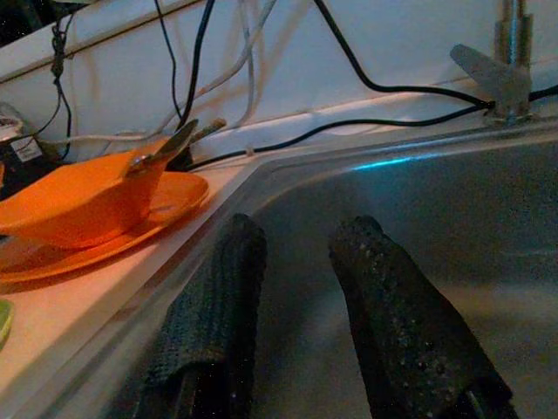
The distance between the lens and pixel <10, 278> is 11.3 in.
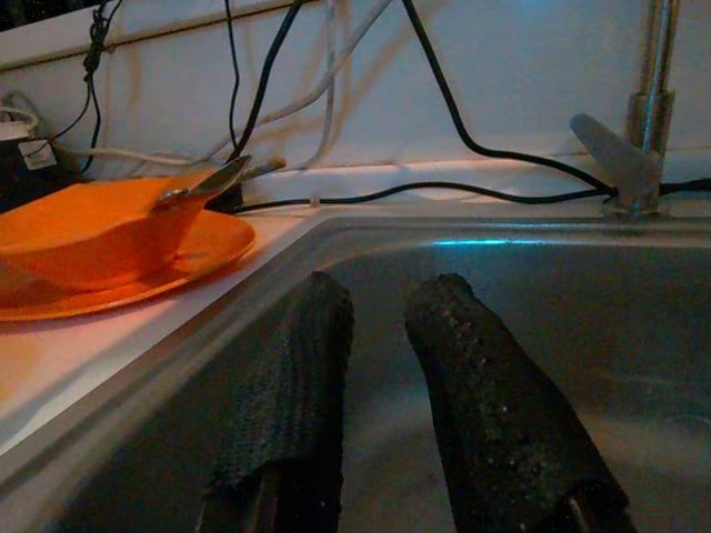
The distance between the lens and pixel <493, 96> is 14.6 in.
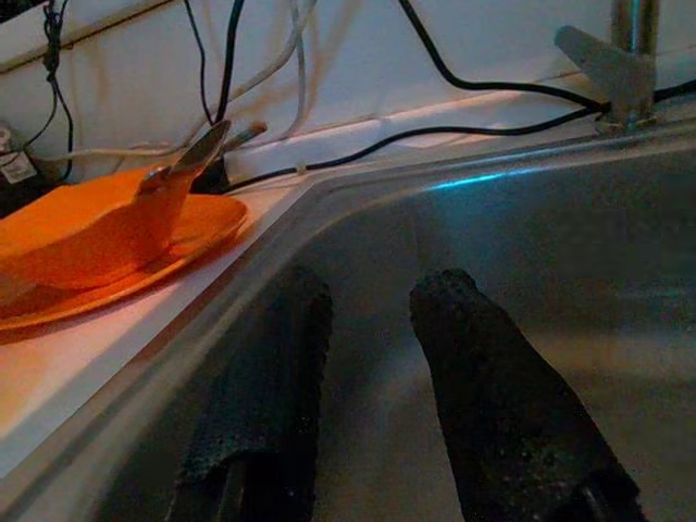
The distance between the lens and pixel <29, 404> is 8.4 in.
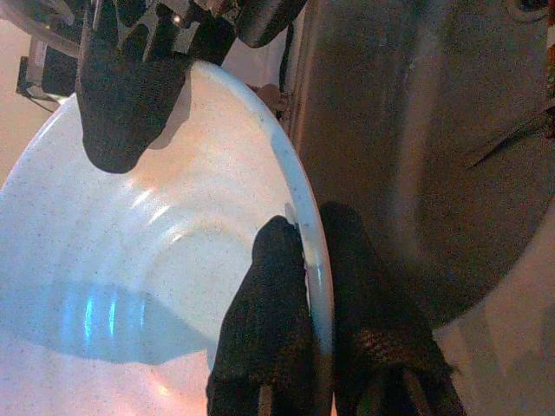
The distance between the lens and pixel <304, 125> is 18.0 in.
